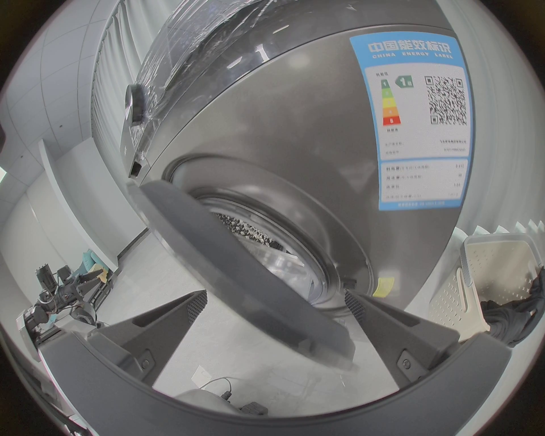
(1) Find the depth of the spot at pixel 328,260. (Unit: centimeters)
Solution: 16.8 cm.
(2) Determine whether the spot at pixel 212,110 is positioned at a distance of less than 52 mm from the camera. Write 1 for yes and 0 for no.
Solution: 0
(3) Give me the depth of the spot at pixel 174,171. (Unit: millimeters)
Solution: 184 mm.
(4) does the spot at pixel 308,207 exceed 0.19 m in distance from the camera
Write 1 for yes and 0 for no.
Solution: 0
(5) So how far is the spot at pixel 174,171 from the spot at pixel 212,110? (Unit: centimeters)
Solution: 12.9 cm.
